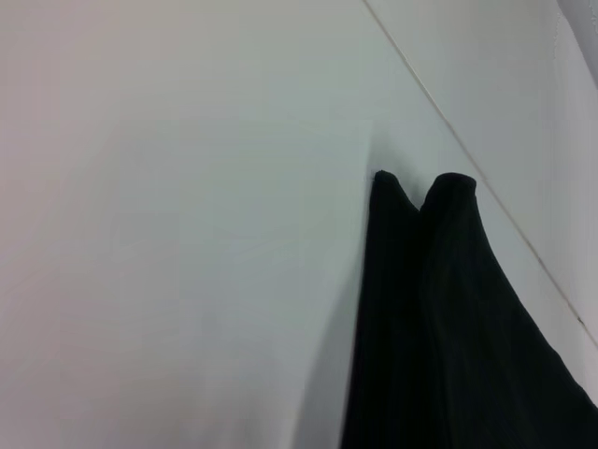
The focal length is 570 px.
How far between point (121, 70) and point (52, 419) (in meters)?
0.102

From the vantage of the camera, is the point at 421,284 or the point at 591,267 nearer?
the point at 421,284

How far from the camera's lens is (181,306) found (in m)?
0.174

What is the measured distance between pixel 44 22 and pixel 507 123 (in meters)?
0.434

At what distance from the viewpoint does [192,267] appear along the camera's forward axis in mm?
180

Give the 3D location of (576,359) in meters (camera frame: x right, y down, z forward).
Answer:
(0.256, 0.119, 0.518)

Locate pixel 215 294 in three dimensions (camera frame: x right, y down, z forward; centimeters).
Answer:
(-2.5, 2.2, 18.6)

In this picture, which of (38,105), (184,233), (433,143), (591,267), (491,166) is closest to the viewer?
(38,105)

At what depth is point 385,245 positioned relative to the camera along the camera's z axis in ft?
0.887

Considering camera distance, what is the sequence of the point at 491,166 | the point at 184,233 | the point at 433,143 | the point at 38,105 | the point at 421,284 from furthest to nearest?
the point at 491,166 > the point at 433,143 > the point at 421,284 > the point at 184,233 > the point at 38,105

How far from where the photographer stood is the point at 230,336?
0.187 meters

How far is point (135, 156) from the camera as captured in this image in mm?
173

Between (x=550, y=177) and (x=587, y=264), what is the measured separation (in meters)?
0.119

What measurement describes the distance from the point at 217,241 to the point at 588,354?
49.0 centimetres

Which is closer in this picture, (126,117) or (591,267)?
(126,117)

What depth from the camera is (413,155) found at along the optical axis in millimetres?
334

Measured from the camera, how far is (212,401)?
0.175m

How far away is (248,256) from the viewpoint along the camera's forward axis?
202mm

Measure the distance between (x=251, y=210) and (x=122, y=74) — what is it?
6.4 centimetres

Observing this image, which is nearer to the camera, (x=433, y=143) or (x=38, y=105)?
(x=38, y=105)

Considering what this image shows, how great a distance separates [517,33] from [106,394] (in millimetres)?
595

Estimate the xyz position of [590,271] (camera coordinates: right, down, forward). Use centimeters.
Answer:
(33.3, 4.9, 64.1)

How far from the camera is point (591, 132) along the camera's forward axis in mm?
840
